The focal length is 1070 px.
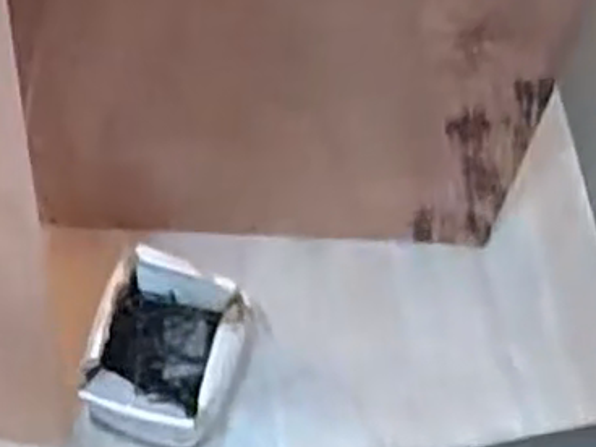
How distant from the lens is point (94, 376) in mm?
806

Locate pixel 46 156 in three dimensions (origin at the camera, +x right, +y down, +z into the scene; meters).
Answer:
(-0.201, -0.053, 0.857)

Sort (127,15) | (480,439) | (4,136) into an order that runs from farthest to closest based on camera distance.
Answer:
(480,439)
(127,15)
(4,136)

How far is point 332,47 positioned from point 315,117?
0.086 metres

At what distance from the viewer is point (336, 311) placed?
91.1 cm

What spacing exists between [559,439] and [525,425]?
29mm

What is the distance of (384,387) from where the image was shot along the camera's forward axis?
882mm

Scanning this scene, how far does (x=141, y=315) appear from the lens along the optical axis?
842 millimetres

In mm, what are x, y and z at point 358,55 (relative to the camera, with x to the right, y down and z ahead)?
(40, -110, 716)

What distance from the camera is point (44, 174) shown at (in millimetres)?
880

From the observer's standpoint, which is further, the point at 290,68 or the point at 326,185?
the point at 326,185

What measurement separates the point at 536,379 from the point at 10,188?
46.5 cm

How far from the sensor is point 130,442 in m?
0.849

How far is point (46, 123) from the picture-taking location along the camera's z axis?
0.819 m

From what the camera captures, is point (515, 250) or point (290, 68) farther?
point (515, 250)

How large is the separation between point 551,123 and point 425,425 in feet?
0.991

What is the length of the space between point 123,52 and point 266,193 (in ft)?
0.661

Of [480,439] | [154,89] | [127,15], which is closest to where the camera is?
[127,15]

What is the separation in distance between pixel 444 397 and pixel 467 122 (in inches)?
9.39

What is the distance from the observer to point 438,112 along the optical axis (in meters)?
0.766

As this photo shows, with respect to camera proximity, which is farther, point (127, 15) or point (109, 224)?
point (109, 224)

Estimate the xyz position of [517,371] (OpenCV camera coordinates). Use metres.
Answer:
(0.183, 0.123, 0.886)

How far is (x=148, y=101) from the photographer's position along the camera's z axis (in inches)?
30.86
